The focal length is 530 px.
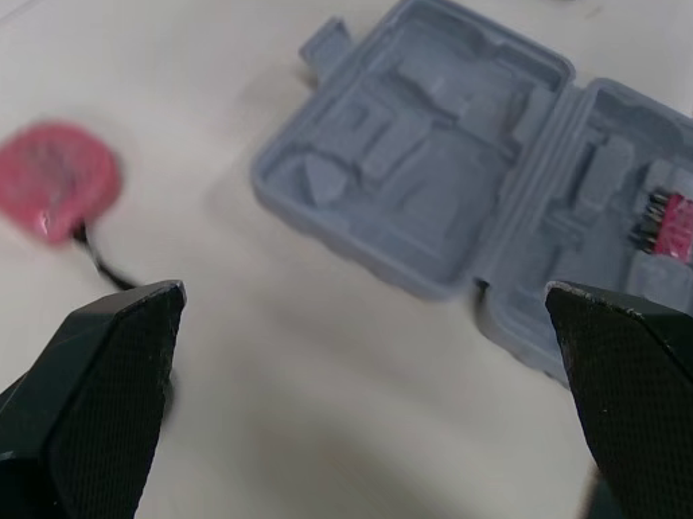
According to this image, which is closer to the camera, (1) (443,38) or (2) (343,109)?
(2) (343,109)

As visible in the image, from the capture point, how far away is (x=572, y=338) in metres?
0.09

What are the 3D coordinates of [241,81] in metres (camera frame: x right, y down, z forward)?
(-0.062, -0.105, 0.304)

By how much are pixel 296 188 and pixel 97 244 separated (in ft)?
0.32

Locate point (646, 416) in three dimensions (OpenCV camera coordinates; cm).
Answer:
(4.2, 2.2, 7.4)

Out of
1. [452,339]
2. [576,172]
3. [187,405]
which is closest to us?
[187,405]

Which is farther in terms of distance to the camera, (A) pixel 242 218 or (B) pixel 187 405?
(A) pixel 242 218

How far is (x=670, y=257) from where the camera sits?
10.82 inches

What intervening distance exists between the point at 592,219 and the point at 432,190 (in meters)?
0.09

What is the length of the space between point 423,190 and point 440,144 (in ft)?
0.12

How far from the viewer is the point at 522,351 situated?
0.785 feet

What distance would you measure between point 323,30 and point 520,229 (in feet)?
0.51

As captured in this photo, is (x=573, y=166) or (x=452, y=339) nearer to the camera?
(x=452, y=339)

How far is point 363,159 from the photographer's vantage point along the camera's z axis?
28.3 centimetres

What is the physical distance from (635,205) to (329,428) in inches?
8.40

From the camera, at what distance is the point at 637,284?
0.27 metres

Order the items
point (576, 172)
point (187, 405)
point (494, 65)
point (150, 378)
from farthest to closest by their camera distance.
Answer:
1. point (494, 65)
2. point (576, 172)
3. point (187, 405)
4. point (150, 378)

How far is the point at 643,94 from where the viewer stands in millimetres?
366

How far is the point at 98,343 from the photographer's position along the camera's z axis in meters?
0.07

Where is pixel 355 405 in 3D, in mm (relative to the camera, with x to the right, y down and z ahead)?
(4, 62, 223)

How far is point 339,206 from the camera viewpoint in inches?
10.42

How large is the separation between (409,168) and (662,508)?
0.23 metres

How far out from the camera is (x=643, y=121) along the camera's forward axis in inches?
13.01
